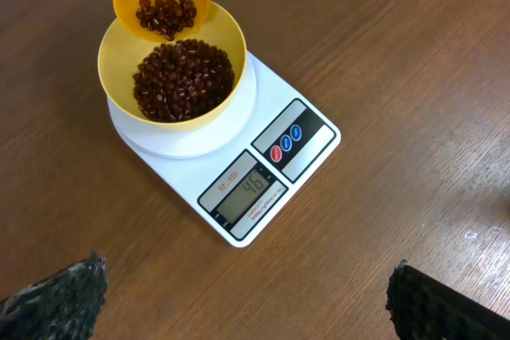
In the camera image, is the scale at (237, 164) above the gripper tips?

yep

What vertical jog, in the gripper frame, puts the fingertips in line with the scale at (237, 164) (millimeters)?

down 50 millimeters

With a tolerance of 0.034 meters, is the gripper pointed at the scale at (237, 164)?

nope

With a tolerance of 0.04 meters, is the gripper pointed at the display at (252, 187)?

nope

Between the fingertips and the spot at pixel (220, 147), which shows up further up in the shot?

the spot at pixel (220, 147)

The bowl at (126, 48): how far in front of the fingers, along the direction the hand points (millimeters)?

roughly 219 millimeters

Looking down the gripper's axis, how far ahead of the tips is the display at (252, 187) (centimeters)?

roughly 18.0 centimeters

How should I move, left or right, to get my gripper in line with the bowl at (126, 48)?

left

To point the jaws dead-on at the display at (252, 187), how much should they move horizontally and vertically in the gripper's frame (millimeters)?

right 1 millimeter, then down 68 millimeters

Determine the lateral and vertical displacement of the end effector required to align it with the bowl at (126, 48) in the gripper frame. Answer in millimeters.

left 111 millimeters; up 51 millimeters

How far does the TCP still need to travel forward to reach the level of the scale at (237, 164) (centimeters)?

roughly 19.1 centimeters

